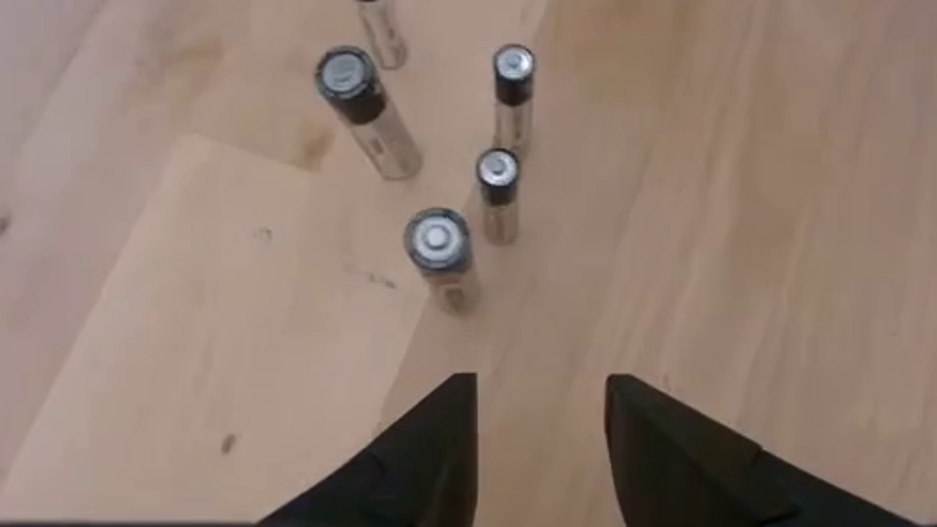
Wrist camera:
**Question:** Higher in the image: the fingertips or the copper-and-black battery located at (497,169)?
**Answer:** the copper-and-black battery located at (497,169)

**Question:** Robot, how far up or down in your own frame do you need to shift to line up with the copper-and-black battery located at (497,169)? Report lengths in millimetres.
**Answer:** 36 up

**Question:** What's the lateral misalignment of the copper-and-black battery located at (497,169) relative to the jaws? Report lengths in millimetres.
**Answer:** 10 left

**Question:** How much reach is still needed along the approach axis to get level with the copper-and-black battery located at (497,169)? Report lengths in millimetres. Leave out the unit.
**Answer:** 44

